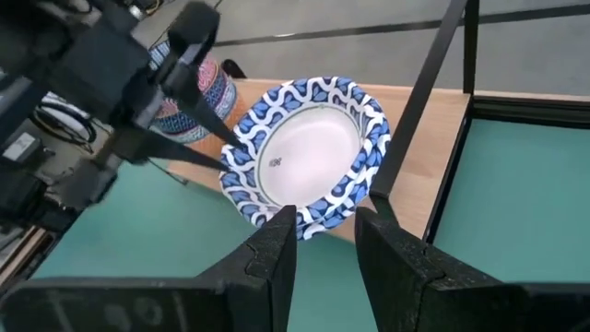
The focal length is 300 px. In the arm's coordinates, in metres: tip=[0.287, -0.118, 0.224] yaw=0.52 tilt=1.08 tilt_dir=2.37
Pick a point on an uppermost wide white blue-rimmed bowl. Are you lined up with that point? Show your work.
Uppermost wide white blue-rimmed bowl: pixel (312, 130)
Where the gripper would land, going straight down: (426, 326)
Error right in the picture ≈ -0.064 m
Error up in the picture ≈ 0.190 m
Picture right, in the arm's axes = (cos(yaw), sin(yaw)) = (cos(0.52), sin(0.52)) = (0.868, 0.497)
Picture up, in the arm's axes = (-sin(yaw), cos(yaw)) = (-0.497, 0.868)
Move = error right × picture right + error up × picture up = -0.064 × (0.868, 0.497) + 0.190 × (-0.497, 0.868) = (-0.150, 0.133) m
Target = tip + move = (0.287, -0.118) + (-0.150, 0.133) = (0.137, 0.015) m
Length of the move = √((-0.150)² + 0.133²) = 0.200 m
Lined up (within 0.02 m)? 0.200 ≥ 0.02, so no
